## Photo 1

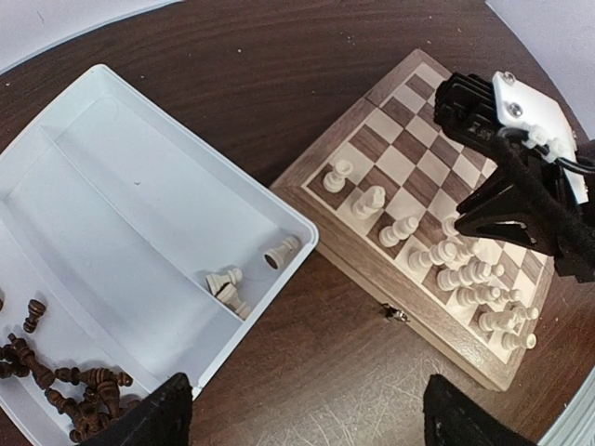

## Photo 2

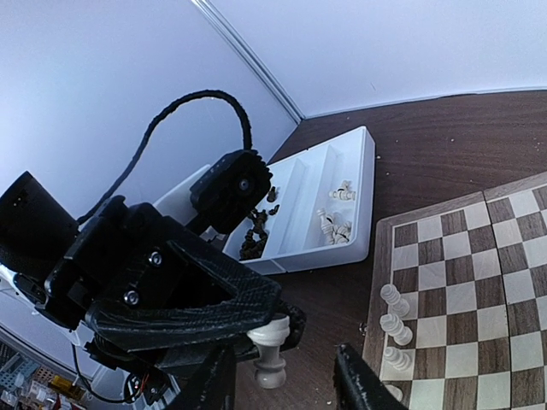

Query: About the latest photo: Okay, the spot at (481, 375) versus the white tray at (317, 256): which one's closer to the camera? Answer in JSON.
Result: {"result": "spot at (481, 375)"}
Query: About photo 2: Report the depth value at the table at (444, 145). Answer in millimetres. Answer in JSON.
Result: {"result_mm": 404}
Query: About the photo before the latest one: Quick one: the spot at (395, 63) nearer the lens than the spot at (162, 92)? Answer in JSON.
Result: {"result": false}
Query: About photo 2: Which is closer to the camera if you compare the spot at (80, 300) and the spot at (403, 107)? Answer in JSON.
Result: {"result": "spot at (80, 300)"}
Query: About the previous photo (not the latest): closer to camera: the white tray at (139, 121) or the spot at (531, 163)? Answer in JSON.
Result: {"result": "spot at (531, 163)"}
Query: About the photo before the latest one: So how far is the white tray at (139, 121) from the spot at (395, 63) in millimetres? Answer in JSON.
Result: {"result_mm": 308}
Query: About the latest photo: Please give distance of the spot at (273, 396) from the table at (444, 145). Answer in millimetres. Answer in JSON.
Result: {"result_mm": 439}
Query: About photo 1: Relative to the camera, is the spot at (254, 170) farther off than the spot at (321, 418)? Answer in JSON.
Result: {"result": true}
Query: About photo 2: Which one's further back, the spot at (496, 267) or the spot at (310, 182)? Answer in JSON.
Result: {"result": "spot at (310, 182)"}
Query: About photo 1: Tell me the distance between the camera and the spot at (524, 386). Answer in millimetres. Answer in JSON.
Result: {"result_mm": 259}
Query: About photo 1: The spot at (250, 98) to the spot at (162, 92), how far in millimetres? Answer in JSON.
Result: {"result_mm": 93}
